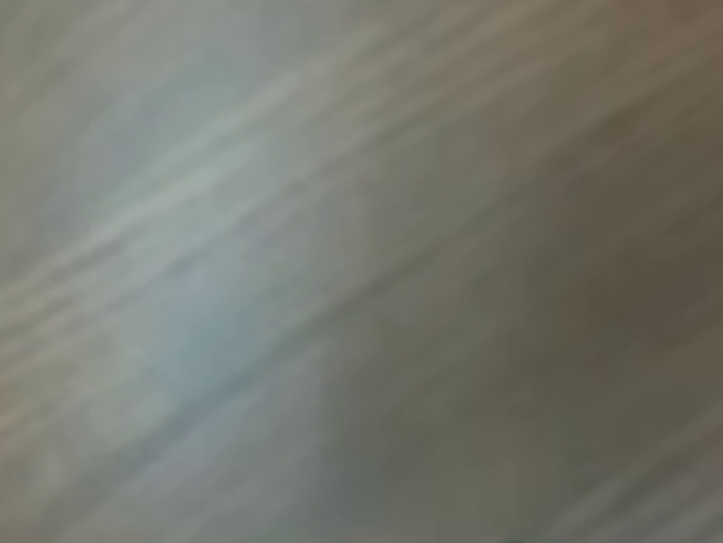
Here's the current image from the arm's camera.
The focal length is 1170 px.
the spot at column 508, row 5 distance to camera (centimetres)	39.8
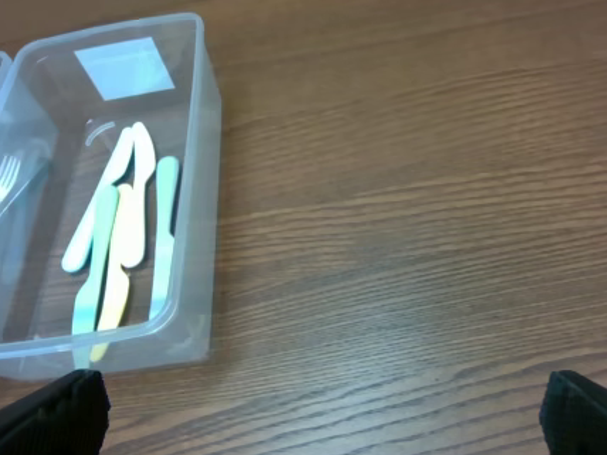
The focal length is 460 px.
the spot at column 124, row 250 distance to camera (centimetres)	41.2
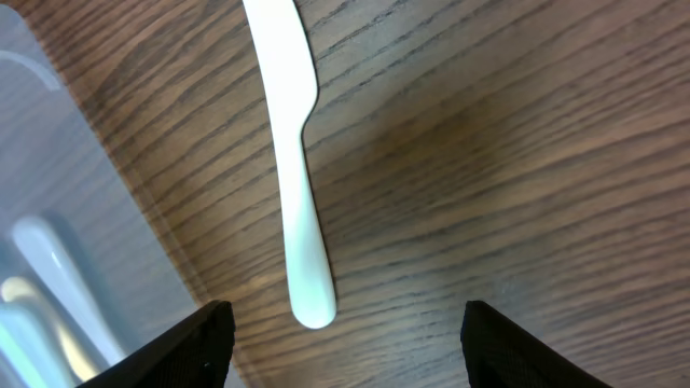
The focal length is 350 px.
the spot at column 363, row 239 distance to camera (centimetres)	16.2
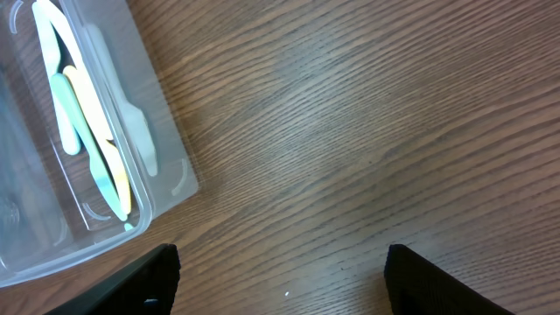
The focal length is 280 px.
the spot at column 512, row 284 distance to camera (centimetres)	23.8
